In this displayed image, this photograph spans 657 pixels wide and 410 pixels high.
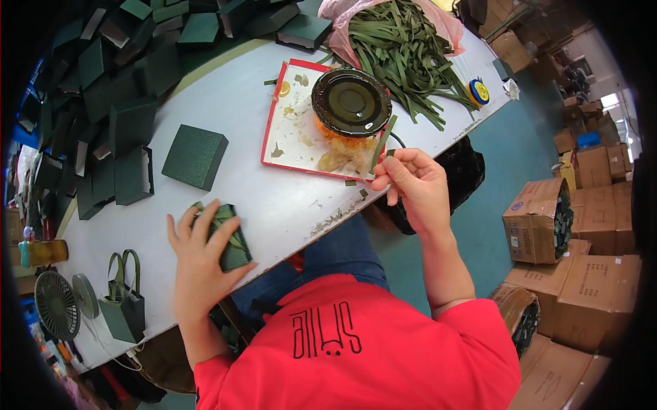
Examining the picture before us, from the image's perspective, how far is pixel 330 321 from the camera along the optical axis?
0.800 ft

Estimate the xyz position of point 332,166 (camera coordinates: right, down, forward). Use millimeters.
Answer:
(8, -62, 324)

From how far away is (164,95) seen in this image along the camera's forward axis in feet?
0.931

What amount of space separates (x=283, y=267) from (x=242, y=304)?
145 millimetres

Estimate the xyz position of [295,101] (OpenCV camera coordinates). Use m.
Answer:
(-0.055, -0.179, 0.326)

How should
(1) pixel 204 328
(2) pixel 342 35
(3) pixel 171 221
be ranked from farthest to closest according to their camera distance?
(2) pixel 342 35 > (3) pixel 171 221 > (1) pixel 204 328

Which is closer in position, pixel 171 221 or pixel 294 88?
pixel 171 221

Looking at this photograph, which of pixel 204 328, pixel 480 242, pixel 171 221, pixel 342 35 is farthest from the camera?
pixel 480 242

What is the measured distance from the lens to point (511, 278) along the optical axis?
1116mm

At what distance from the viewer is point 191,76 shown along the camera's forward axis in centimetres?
30.4

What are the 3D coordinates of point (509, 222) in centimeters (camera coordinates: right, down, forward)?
(137.9, 12.6, 114.5)

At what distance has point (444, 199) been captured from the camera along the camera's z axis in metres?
0.233

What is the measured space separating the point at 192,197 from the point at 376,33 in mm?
466

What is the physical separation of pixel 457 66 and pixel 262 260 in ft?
2.225

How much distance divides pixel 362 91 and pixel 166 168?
0.333 metres

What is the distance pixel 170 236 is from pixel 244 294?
0.851ft

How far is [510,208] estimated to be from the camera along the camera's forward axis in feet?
3.864

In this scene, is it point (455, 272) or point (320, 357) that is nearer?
point (320, 357)

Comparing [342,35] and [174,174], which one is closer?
[174,174]

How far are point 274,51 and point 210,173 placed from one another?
0.915ft

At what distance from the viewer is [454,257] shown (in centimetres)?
26.1

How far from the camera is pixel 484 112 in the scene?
1.350 ft

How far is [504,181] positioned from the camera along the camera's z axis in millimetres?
1255
